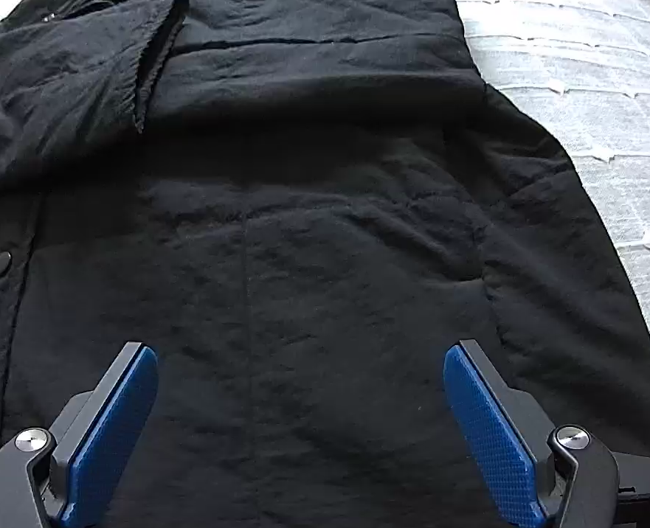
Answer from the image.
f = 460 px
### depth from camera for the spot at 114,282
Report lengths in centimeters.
Estimated at 19.9 centimeters.

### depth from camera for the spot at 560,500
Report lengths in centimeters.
Estimated at 6.6 centimeters.

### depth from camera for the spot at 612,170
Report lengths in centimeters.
Estimated at 24.6 centimeters.

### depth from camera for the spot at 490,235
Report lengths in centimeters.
Estimated at 20.2 centimeters.

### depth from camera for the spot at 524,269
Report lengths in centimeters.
Estimated at 19.2 centimeters.

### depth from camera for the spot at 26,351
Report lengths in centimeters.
Estimated at 18.1 centimeters.

